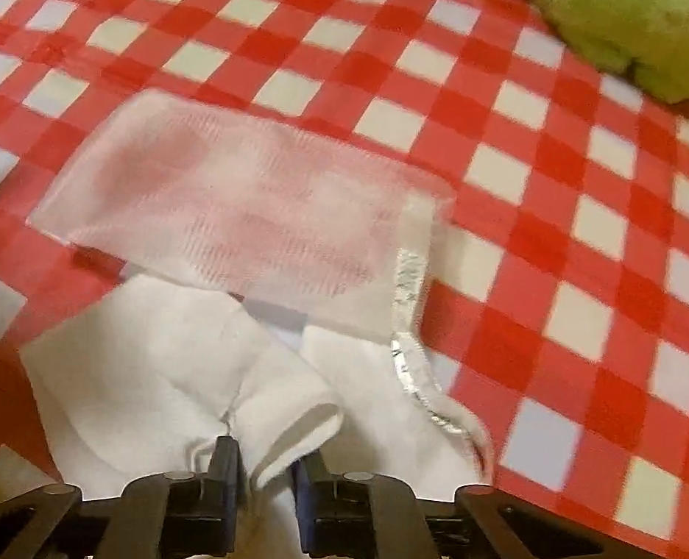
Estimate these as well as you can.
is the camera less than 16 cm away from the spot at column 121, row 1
no
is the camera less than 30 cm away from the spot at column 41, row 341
yes
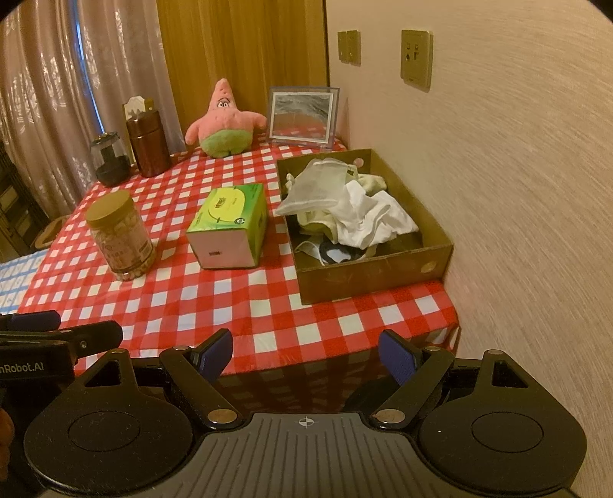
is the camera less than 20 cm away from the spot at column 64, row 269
no
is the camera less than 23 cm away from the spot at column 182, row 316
no
